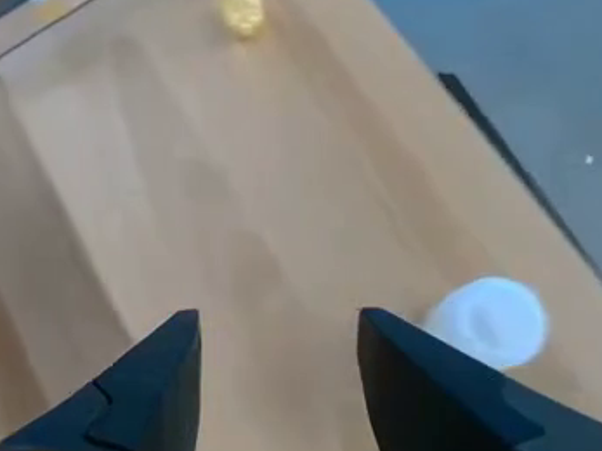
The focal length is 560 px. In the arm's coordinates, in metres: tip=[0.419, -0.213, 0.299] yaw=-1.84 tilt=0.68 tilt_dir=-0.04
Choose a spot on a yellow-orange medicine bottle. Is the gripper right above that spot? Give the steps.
Yellow-orange medicine bottle: pixel (245, 14)
Spot straight below the gripper: (318, 374)
Offset right in the image ≈ -0.030 m
Offset up in the image ≈ 0.183 m
Image right, in the arm's axes = (cos(yaw), sin(yaw)) = (cos(-1.84), sin(-1.84)) = (-0.266, -0.964)
Image up, in the arm's axes = (-sin(yaw), cos(yaw)) = (0.964, -0.266)
Move = offset right * image right + offset up * image up = -0.030 * (-0.266, -0.964) + 0.183 * (0.964, -0.266) = (0.184, -0.020) m
New position = tip + move = (0.419, -0.213) + (0.184, -0.020) = (0.603, -0.233) m
Length of the move = sqrt(0.184^2 + (-0.020)^2) = 0.185 m
Lined up (within 0.02 m)? 0.185 >= 0.02, so no
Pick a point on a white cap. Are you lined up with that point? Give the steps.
White cap: pixel (488, 320)
Spot straight below the gripper: (318, 374)
Offset right in the image ≈ 0.061 m
Offset up in the image ≈ 0.014 m
Image right, in the arm's axes = (cos(yaw), sin(yaw)) = (cos(-1.84), sin(-1.84)) = (-0.266, -0.964)
Image up, in the arm's axes = (-sin(yaw), cos(yaw)) = (0.964, -0.266)
Move = offset right * image right + offset up * image up = 0.061 * (-0.266, -0.964) + 0.014 * (0.964, -0.266) = (-0.003, -0.063) m
New position = tip + move = (0.419, -0.213) + (-0.003, -0.063) = (0.416, -0.276) m
Length of the move = sqrt((-0.003)^2 + (-0.063)^2) = 0.063 m
Lined up (within 0.02 m)? 0.063 >= 0.02, so no
